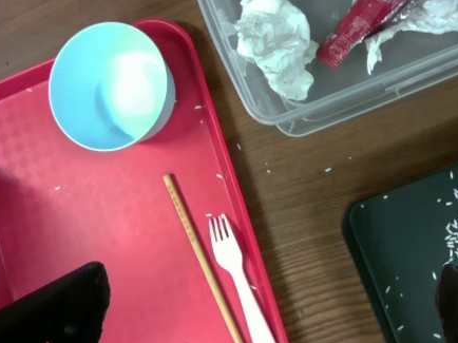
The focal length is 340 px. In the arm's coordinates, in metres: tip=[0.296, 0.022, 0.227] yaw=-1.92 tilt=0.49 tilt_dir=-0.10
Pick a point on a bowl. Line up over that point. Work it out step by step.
Bowl: at (112, 82)
Spot straight below the gripper: (304, 202)
Gap right in the image ≈ -0.201 m
Gap up in the image ≈ 0.120 m
Image right, in the arm's axes = (cos(yaw), sin(yaw)) = (cos(-1.92), sin(-1.92)) = (-0.342, -0.940)
Image up, in the arm's axes = (-sin(yaw), cos(yaw)) = (0.940, -0.342)
Move = gap right × image right + gap up × image up = -0.201 × (-0.342, -0.940) + 0.120 × (0.940, -0.342) = (0.182, 0.148) m
Goal = tip + move = (0.296, 0.022) + (0.182, 0.148) = (0.478, 0.170) m
Distance to move = √(0.182² + 0.148²) = 0.235 m
Already lined up (within 0.02 m)? 0.235 ≥ 0.02, so no
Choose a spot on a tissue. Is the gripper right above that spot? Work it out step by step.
Tissue: at (277, 45)
Spot straight below the gripper: (304, 202)
Gap right in the image ≈ -0.023 m
Gap up in the image ≈ 0.137 m
Image right, in the arm's axes = (cos(yaw), sin(yaw)) = (cos(-1.92), sin(-1.92)) = (-0.342, -0.940)
Image up, in the arm's axes = (-sin(yaw), cos(yaw)) = (0.940, -0.342)
Move = gap right × image right + gap up × image up = -0.023 × (-0.342, -0.940) + 0.137 × (0.940, -0.342) = (0.137, -0.025) m
Goal = tip + move = (0.296, 0.022) + (0.137, -0.025) = (0.433, -0.003) m
Distance to move = √(0.137² + (-0.025)²) = 0.139 m
Lined up (within 0.02 m)? 0.139 ≥ 0.02, so no
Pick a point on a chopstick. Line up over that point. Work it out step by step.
Chopstick: at (168, 180)
Spot straight below the gripper: (304, 202)
Gap right in the image ≈ -0.138 m
Gap up in the image ≈ 0.019 m
Image right, in the arm's axes = (cos(yaw), sin(yaw)) = (cos(-1.92), sin(-1.92)) = (-0.342, -0.940)
Image up, in the arm's axes = (-sin(yaw), cos(yaw)) = (0.940, -0.342)
Move = gap right × image right + gap up × image up = -0.138 × (-0.342, -0.940) + 0.019 × (0.940, -0.342) = (0.065, 0.123) m
Goal = tip + move = (0.296, 0.022) + (0.065, 0.123) = (0.361, 0.145) m
Distance to move = √(0.065² + 0.123²) = 0.139 m
Already lined up (within 0.02 m)? 0.139 ≥ 0.02, so no
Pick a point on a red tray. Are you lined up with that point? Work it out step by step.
Red tray: at (70, 207)
Spot straight below the gripper: (304, 202)
Gap right in the image ≈ -0.250 m
Gap up in the image ≈ -0.011 m
Image right, in the arm's axes = (cos(yaw), sin(yaw)) = (cos(-1.92), sin(-1.92)) = (-0.342, -0.940)
Image up, in the arm's axes = (-sin(yaw), cos(yaw)) = (0.940, -0.342)
Move = gap right × image right + gap up × image up = -0.250 × (-0.342, -0.940) + (-0.011) × (0.940, -0.342) = (0.075, 0.239) m
Goal = tip + move = (0.296, 0.022) + (0.075, 0.239) = (0.371, 0.261) m
Distance to move = √(0.075² + 0.239²) = 0.250 m
Lined up (within 0.02 m)? 0.250 ≥ 0.02, so no
